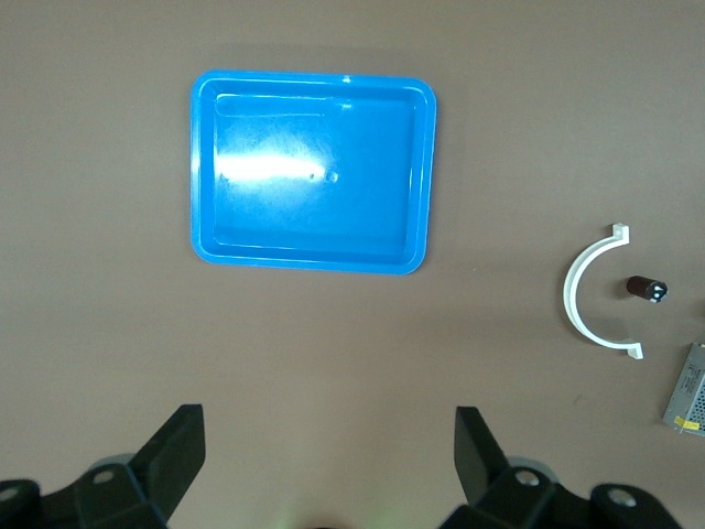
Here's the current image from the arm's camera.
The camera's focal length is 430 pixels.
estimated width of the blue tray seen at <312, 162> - 33 cm
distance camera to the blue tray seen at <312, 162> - 61 cm
